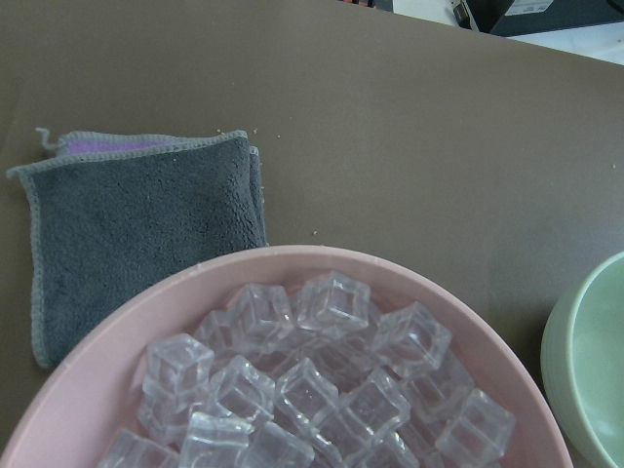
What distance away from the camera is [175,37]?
307 mm

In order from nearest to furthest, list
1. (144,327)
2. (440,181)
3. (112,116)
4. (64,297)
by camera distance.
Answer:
(144,327), (64,297), (112,116), (440,181)

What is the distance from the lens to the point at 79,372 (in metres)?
0.155

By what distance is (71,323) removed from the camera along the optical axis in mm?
231

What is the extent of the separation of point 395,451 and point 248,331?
8.2 centimetres

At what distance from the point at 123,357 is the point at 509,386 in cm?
15.0

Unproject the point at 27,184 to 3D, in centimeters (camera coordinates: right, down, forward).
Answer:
(-16.0, -2.7, 25.3)

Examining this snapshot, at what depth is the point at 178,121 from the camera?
0.289m

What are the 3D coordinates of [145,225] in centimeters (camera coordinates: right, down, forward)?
(-9.5, -0.4, 25.6)

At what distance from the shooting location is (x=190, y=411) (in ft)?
0.639

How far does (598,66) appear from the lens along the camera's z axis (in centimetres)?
36.1

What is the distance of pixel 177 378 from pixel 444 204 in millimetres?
202

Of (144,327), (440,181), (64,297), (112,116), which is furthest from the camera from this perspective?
(440,181)

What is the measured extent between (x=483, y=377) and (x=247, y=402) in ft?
0.320

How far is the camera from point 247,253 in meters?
0.171

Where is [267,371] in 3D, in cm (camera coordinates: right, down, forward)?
(-2.0, 6.0, 19.5)

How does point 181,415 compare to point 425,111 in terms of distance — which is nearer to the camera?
point 181,415

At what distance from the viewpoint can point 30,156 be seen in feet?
0.878

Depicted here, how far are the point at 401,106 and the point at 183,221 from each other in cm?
17.1

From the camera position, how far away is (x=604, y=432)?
256 mm

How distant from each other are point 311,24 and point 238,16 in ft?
0.172

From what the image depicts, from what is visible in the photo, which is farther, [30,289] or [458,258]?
[458,258]
